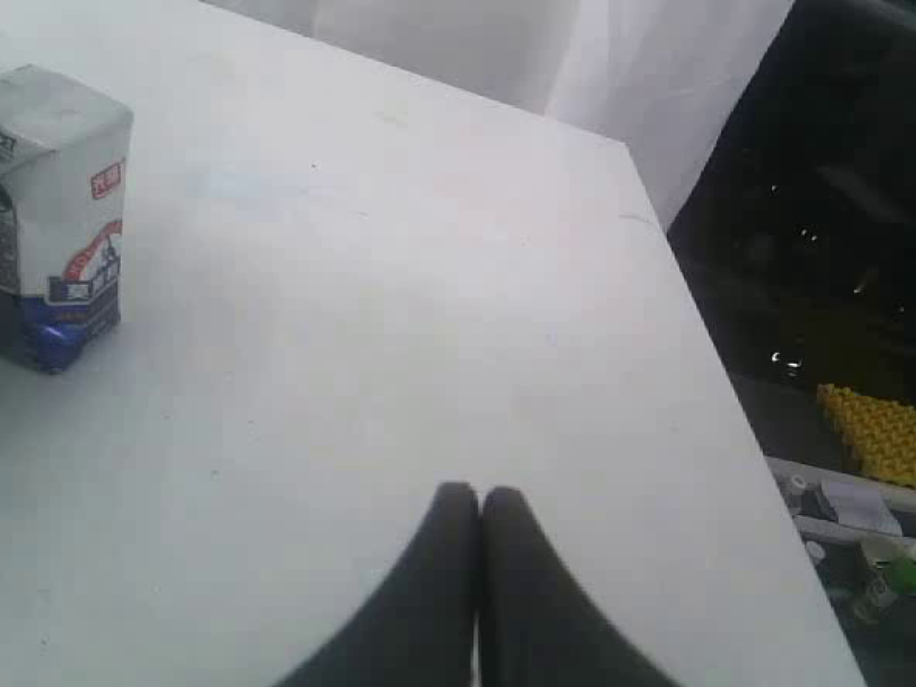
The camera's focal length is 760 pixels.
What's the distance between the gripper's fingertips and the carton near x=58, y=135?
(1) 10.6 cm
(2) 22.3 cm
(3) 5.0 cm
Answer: (2)
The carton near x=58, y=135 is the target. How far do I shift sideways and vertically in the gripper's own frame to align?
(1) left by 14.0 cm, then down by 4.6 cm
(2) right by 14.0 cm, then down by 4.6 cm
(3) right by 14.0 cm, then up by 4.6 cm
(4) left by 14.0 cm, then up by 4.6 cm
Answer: (4)
